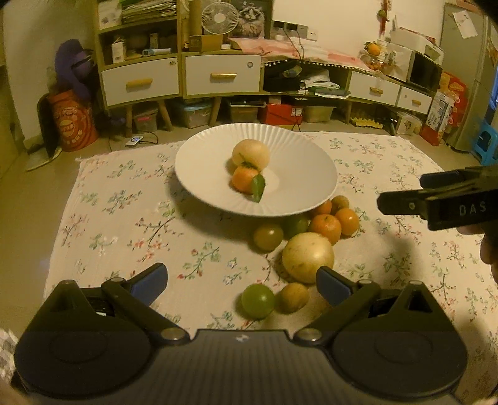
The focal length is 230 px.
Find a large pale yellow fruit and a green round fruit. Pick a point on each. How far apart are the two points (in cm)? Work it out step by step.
Large pale yellow fruit: at (308, 256), depth: about 20.0 cm
Green round fruit: at (258, 301), depth: about 17.8 cm
Difference across the image: about 5.6 cm
Depth difference = 20.0 - 17.8 = 2.2 cm
Total distance = sqrt(difference across the image^2 + depth difference^2) = sqrt(5.6^2 + 2.2^2) = 6.0 cm
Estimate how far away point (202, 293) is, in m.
0.201
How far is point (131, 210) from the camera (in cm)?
26.6
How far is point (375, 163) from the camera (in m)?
0.386
